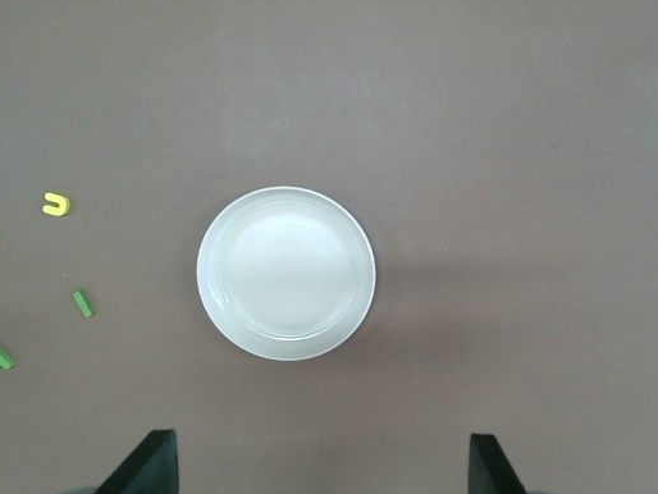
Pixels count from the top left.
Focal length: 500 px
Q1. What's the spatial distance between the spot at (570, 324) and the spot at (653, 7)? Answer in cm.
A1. Approximately 36.3 centimetres.

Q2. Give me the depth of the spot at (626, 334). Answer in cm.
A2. Approximately 56.9 centimetres.

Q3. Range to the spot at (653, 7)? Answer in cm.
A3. Approximately 52.1 centimetres.

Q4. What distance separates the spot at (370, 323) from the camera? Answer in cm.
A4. Approximately 58.1 centimetres.

